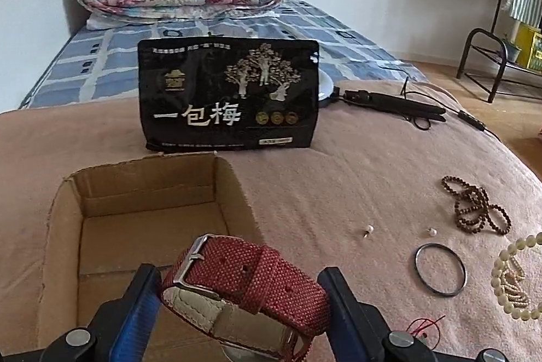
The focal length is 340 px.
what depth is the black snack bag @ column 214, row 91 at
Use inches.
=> Approximately 16.6 inches.
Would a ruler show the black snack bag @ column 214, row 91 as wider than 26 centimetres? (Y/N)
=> N
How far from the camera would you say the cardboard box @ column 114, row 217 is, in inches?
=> The camera is 13.8 inches from the cardboard box @ column 114, row 217.
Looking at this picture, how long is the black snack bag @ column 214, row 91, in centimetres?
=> Probably 23.4 centimetres.
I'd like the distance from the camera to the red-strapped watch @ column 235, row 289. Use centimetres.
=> 9.1 centimetres, roughly.
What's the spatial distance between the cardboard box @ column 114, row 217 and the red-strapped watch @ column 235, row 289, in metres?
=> Straight line: 0.291 metres.
